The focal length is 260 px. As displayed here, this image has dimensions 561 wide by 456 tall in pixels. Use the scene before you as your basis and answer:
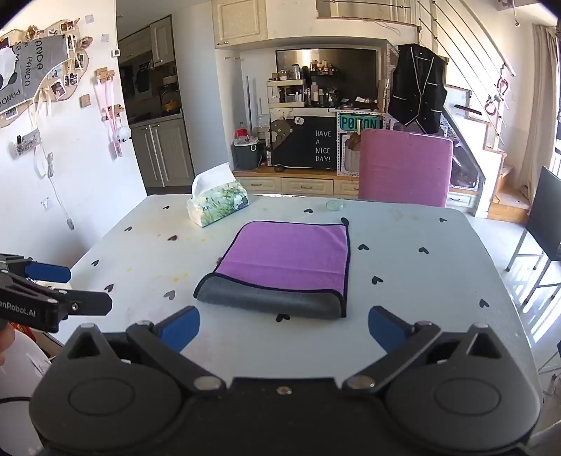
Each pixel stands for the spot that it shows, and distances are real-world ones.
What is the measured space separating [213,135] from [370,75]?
1.61m

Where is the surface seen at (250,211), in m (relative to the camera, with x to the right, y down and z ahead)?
(-0.110, -0.099, 0.797)

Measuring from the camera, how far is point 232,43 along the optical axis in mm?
1669

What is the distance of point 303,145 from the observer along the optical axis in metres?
2.22

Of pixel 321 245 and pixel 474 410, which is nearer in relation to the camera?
pixel 474 410

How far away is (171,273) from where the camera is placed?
0.58m

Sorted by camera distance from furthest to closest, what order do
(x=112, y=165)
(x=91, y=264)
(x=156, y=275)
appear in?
(x=112, y=165) > (x=91, y=264) > (x=156, y=275)

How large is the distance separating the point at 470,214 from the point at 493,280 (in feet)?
6.99

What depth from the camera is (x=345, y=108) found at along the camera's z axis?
1.94 meters

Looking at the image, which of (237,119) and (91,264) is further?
(237,119)

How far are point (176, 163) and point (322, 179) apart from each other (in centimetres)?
155.7

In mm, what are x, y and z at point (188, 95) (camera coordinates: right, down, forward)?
(-917, -1392, 2041)

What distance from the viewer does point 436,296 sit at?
18.58 inches

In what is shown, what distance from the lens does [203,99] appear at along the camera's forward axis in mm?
2048

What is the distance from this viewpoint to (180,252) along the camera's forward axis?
2.134ft

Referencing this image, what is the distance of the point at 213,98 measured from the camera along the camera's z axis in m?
2.02

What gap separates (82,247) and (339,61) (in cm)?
248.5

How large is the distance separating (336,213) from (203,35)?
2.12m

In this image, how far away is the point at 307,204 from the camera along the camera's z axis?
80.9 cm

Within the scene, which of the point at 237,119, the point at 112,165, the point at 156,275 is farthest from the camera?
the point at 237,119

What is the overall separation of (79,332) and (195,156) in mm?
2685

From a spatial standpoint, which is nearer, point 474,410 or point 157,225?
point 474,410

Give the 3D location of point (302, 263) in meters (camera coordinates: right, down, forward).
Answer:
(0.038, 0.045, 0.580)
